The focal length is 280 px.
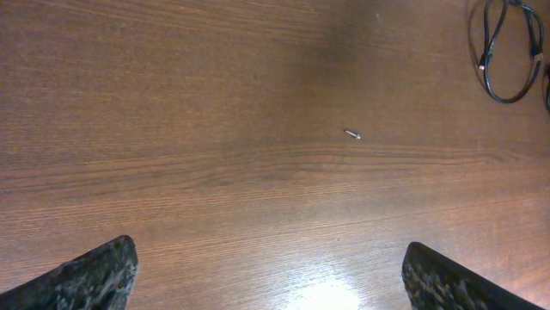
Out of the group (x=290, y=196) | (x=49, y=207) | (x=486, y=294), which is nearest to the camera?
(x=486, y=294)

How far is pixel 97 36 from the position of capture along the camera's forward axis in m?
0.263

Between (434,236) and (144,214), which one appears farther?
(434,236)

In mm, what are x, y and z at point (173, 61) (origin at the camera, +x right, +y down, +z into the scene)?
(-107, -98, 289)

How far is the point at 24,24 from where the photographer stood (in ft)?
0.792

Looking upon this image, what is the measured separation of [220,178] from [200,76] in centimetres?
11.2

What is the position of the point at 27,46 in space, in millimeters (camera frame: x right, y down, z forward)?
(-216, -95, 242)

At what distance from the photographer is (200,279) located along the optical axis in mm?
292

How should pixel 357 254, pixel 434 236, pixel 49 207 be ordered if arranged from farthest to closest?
pixel 434 236, pixel 357 254, pixel 49 207

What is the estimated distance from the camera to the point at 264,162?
0.325 meters

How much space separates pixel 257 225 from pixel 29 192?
0.213m

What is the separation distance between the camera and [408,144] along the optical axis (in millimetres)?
417

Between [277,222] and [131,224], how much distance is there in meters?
0.154

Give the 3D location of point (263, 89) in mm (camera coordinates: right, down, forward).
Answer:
(-14, -77, 328)

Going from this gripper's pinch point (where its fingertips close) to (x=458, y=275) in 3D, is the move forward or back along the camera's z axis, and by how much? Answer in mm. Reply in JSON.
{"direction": "back", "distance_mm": 24}

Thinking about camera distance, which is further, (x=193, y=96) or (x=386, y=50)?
(x=386, y=50)

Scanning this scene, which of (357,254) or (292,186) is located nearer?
(292,186)

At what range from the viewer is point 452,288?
0.072 metres

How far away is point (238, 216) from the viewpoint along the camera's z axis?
0.310 metres

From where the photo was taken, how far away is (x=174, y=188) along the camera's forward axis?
0.285 m

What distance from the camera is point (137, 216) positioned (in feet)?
0.889

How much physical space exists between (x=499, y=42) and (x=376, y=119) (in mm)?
348

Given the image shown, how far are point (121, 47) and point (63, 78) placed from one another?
0.193 feet

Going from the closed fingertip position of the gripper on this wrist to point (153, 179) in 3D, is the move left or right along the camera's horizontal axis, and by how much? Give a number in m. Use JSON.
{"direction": "left", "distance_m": 0.121}

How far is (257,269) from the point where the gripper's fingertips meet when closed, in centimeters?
24.2

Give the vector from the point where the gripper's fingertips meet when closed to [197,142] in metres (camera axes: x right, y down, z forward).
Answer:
(-0.082, -0.048, 0.201)

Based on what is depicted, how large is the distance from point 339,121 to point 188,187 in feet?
0.681
